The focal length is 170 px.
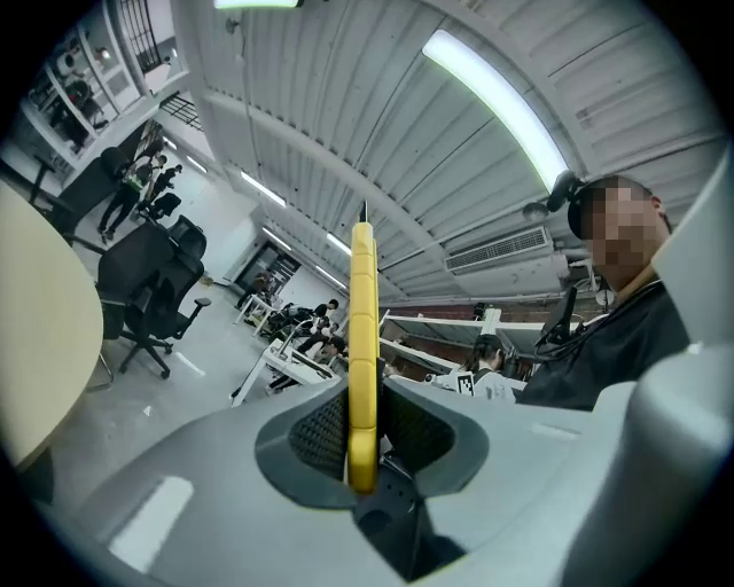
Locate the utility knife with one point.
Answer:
(364, 314)

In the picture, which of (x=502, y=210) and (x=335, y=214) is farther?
(x=335, y=214)

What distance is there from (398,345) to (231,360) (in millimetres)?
2397

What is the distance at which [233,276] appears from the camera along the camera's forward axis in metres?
4.796

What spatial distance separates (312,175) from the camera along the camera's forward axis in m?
2.437

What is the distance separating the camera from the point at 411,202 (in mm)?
1959

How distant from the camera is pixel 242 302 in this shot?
14.654 ft

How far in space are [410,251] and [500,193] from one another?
1699mm

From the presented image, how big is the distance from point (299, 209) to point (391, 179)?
266.3cm

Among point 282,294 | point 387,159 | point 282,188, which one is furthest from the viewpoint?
point 282,294

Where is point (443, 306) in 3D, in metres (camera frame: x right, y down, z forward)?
(1.365, 0.236, 2.932)

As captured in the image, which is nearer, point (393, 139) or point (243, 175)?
point (393, 139)

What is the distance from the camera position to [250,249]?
4.867 m

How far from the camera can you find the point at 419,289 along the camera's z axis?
376.4 cm

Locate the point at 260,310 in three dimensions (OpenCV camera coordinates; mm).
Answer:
(-2960, 470, 4429)

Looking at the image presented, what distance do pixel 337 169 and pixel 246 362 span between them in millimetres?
3048

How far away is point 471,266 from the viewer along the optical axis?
1.933m

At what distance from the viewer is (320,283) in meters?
5.306
